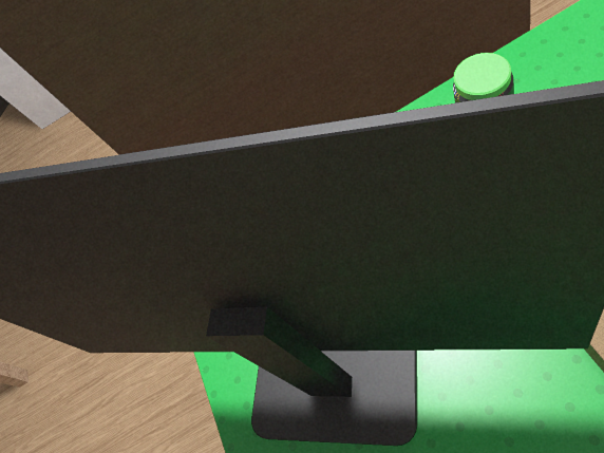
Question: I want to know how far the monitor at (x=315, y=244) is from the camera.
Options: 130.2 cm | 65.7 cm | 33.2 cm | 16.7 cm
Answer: 33.2 cm

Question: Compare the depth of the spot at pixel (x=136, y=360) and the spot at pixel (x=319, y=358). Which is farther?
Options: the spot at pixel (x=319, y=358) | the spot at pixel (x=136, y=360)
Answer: the spot at pixel (x=136, y=360)

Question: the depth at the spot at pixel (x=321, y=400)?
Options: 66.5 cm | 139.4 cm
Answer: 66.5 cm

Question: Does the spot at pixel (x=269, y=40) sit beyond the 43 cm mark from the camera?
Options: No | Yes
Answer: Yes

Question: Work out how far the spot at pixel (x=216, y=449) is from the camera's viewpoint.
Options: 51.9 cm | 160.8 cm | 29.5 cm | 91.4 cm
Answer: 160.8 cm

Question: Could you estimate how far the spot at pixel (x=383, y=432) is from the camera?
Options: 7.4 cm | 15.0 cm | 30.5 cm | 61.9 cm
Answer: 61.9 cm

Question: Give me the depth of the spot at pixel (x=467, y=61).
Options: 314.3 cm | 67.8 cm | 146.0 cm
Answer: 67.8 cm

